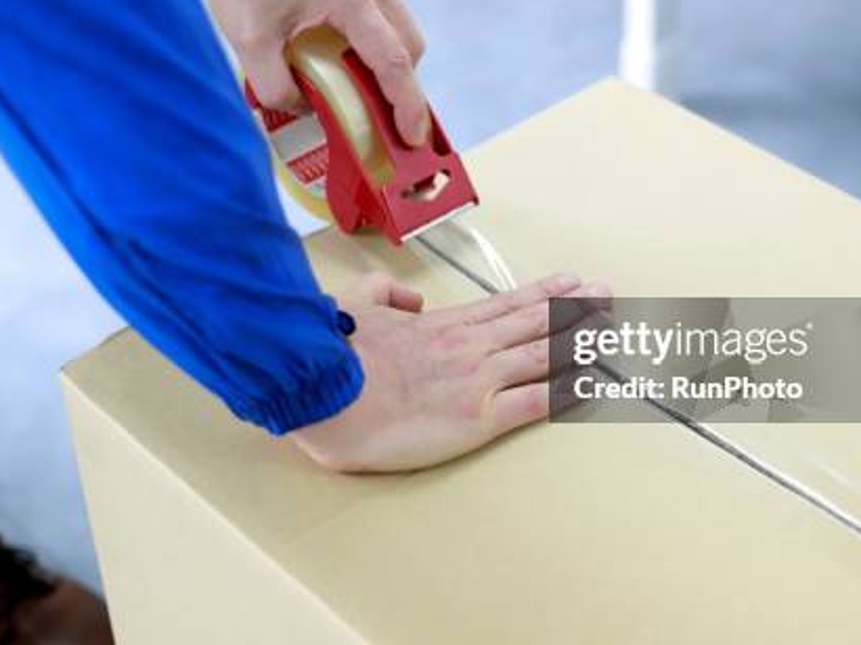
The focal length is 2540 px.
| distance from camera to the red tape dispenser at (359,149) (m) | 1.52 |
